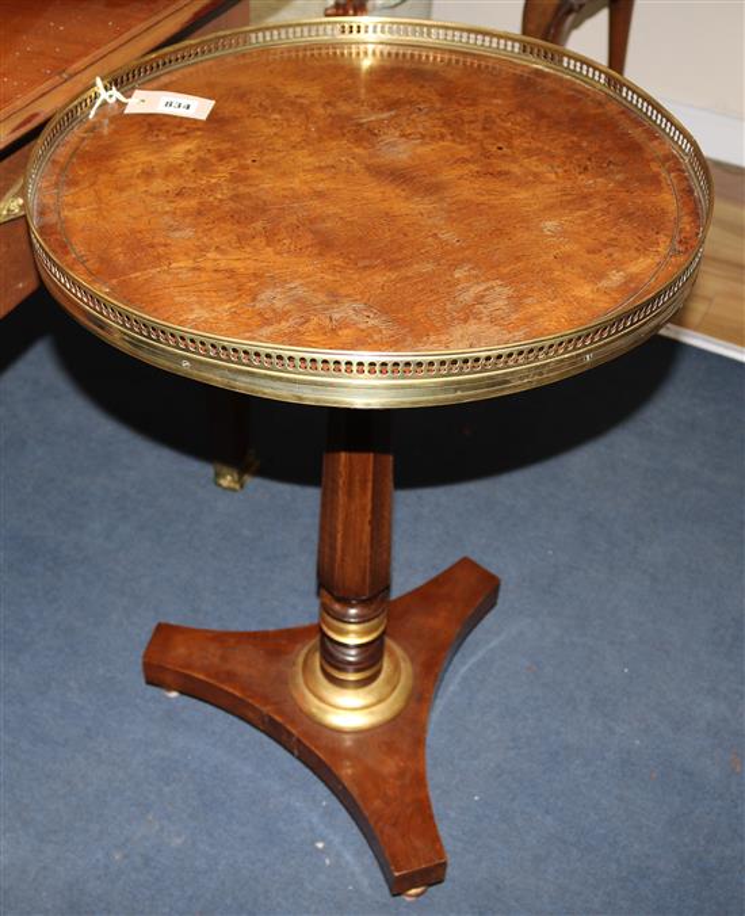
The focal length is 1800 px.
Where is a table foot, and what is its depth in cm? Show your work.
Pixel: (333, 754)
Edge pixels: (160, 623), (423, 754)
Size in the image = √((423 − 160)² + (754 − 623)²) = 294 px
Actual size ≈ 26.7 cm
Distance from the camera = focal length × actual size ÷ size in the image = 1800 × 26.7 ÷ 294 = 163.5 cm
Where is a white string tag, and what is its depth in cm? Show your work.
Pixel: (169, 105)
Edge pixels: (128, 100), (211, 107)
Size in the image = √((211 − 128)² + (107 − 100)²) = 83 px
Actual size ≈ 6.9 cm
Distance from the camera = focal length × actual size ÷ size in the image = 1800 × 6.9 ÷ 83 = 149.6 cm
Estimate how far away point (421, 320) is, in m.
1.261
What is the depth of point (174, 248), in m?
1.321
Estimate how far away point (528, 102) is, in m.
1.516
